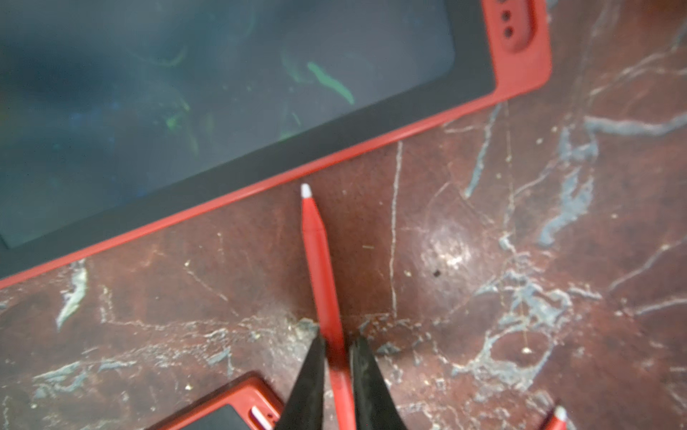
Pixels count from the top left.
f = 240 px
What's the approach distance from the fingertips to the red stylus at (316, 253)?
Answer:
Around 0.007 m to go.
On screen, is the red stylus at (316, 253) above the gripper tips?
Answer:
Yes.
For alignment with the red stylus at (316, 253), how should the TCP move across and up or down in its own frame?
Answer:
The gripper should go 0.008 m to the left and 0.038 m up.
